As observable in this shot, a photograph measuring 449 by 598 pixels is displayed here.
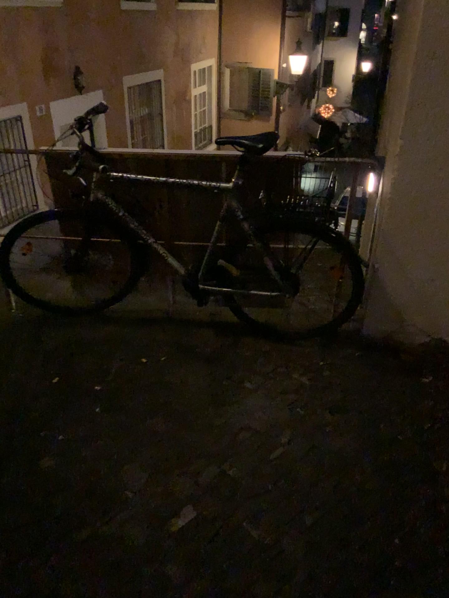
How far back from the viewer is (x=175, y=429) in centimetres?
201

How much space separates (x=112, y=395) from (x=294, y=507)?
3.09 feet

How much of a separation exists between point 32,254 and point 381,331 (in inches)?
71.5

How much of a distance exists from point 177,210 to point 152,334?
670 millimetres

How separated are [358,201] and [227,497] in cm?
252

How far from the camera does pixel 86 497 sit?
1.72 meters

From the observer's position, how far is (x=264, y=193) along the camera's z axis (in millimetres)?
2162

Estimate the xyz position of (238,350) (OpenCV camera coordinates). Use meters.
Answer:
(0.08, 0.29, 2.49)

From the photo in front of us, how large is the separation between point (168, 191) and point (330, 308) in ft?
3.51

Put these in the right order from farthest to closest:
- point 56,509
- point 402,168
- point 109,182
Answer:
point 109,182
point 402,168
point 56,509

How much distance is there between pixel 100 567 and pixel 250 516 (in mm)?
497

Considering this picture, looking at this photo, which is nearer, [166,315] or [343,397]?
[343,397]

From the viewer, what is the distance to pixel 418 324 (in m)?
2.34

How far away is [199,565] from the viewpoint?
152cm

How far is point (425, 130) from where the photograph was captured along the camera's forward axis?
194 centimetres

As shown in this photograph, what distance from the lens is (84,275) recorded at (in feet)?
8.96

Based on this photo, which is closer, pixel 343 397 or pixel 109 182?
pixel 343 397

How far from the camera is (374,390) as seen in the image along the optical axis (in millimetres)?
2232

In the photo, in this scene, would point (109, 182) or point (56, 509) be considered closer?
point (56, 509)

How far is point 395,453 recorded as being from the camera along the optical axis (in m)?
1.89

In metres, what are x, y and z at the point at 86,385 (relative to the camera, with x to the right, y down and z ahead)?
(-0.63, 0.43, 2.26)

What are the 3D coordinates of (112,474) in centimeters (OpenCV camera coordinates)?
(-41, 67, 181)

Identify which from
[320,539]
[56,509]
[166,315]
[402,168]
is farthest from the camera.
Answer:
[166,315]
